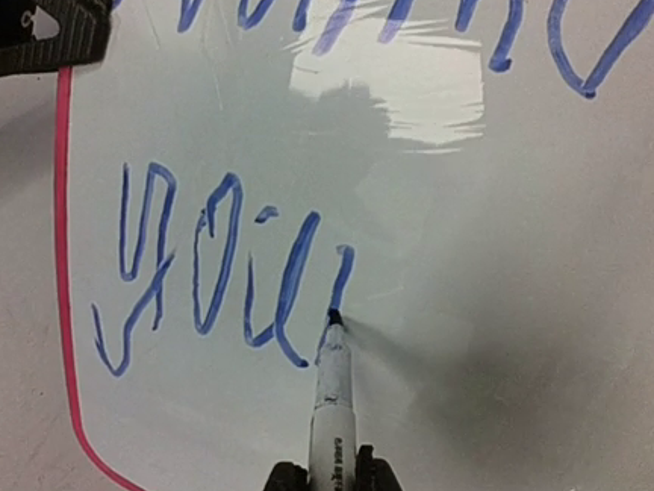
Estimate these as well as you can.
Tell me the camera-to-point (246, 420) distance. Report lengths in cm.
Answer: 16.8
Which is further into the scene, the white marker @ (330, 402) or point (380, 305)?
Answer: point (380, 305)
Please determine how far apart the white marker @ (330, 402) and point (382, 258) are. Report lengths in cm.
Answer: 3.9
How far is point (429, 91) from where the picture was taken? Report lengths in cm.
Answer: 11.4
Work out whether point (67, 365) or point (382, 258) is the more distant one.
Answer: point (67, 365)
